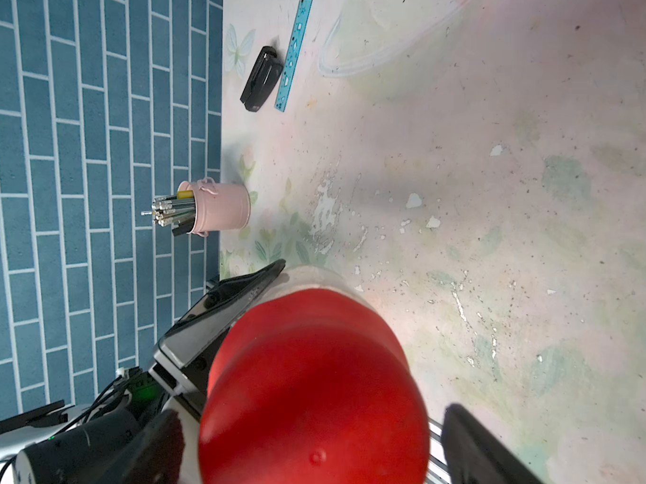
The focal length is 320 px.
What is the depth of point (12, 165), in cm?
53.4
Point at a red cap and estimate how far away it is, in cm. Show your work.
Pixel: (314, 435)
Edges: (208, 400), (422, 400)
Apparent size = 422 - 208 = 214 px
Real size ≈ 5.9 cm
Distance = focal length · real size / apparent size = 320 · 5.9 / 214 = 8.8 cm
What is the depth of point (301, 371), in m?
0.085
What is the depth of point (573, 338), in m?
0.292
